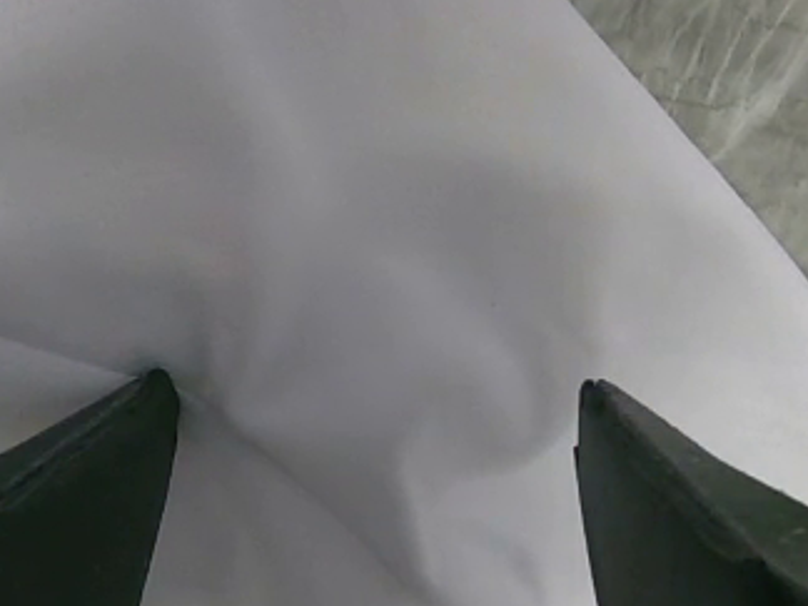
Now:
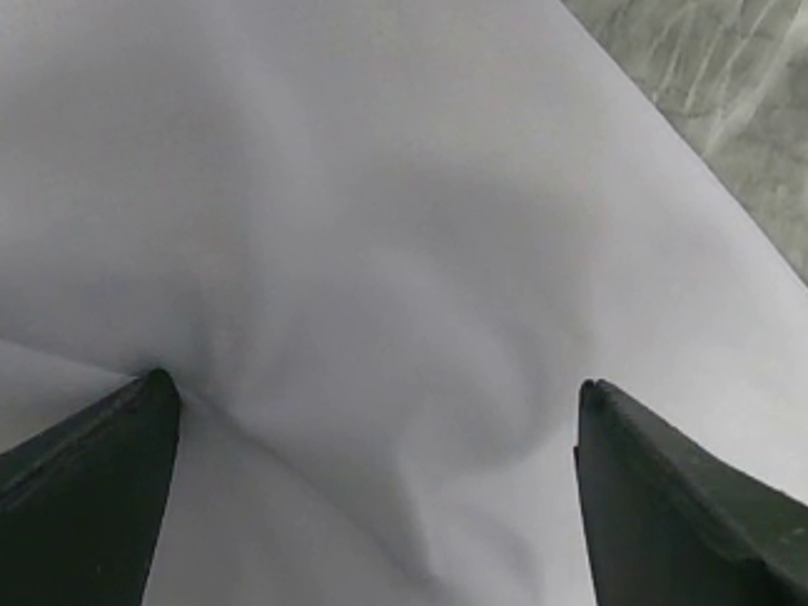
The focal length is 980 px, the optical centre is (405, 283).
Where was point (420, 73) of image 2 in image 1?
[439, 59]
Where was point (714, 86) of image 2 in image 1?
[737, 77]
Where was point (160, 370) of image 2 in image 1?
moved
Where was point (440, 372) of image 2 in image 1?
[454, 361]
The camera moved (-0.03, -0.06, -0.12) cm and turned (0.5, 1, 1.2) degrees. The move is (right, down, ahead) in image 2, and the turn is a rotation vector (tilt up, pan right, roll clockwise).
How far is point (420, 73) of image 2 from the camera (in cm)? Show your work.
Same point in image 1: (439, 59)
Lens distortion: small
Corrected for the turn = (439, 59) rotated by (-0.5, -1, -1.2) degrees = (417, 68)
Parallax in y = 68 - 73 = -5 px, too small to triangulate
Depth by eye: about 15.2 cm
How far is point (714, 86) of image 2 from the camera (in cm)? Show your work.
Same point in image 1: (737, 77)
Lens distortion: small
Corrected for the turn = (737, 77) rotated by (-0.5, -1, -1.2) degrees = (713, 80)
Parallax in y = 80 - 86 = -6 px, too small to triangulate
Depth by eye: about 17.7 cm
